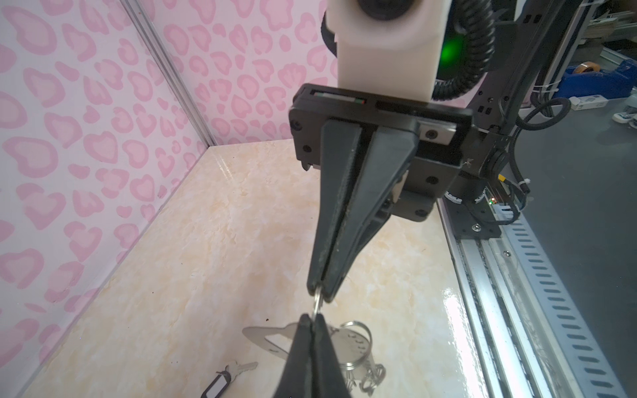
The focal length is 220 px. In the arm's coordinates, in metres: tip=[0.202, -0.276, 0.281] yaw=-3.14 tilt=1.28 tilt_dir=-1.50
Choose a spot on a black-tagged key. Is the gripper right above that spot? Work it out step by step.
Black-tagged key: pixel (229, 375)
Where the gripper would land: below the picture
Offset right in the picture ≈ -0.178 m
Offset up in the picture ≈ 0.036 m
Picture right, in the arm's axes = (cos(yaw), sin(yaw)) = (cos(-3.14), sin(-3.14)) = (-1.000, -0.002)
Picture up, in the arm's axes = (-sin(yaw), cos(yaw)) = (0.002, -1.000)
Move = offset right · picture right + offset up · picture up = -0.178 · (-1.000, -0.002) + 0.036 · (0.002, -1.000) = (0.178, -0.036) m
Goal = tip + move = (0.202, -0.276) + (0.178, -0.036) = (0.380, -0.312) m
Length of the move = √(0.178² + (-0.036)²) = 0.182 m
Lined up (within 0.02 m)? 0.182 ≥ 0.02, so no
